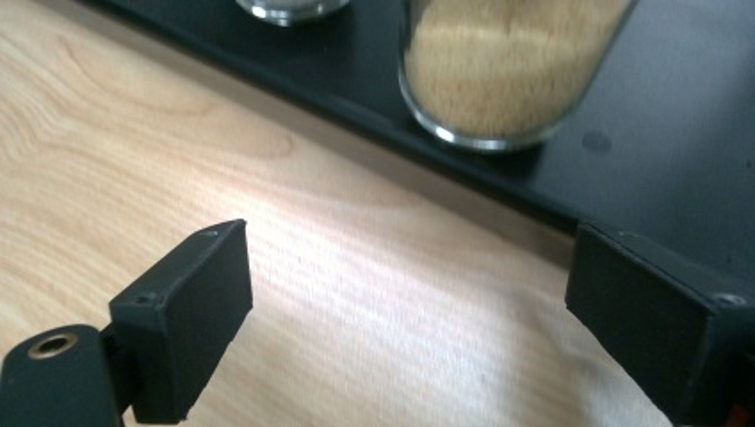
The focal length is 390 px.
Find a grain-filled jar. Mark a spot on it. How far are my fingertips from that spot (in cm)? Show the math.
Where the fingertips would meet: at (407, 235), depth ≈ 11.2 cm
Grain-filled jar: at (499, 57), depth ≈ 9.7 cm
Ahead = object depth - fingertip depth = 9.7 - 11.2 = -1.5 cm
Right of the fingertips ≈ 2.2 cm
Down from the fingertips ≈ -4.6 cm
Total distance = √(ahead² + right² + down²) = √((-1.5)² + 2.2² + (-4.6)²) = 5.3 cm
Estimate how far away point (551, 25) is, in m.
0.088
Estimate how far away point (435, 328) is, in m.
0.111
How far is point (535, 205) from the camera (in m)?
0.118
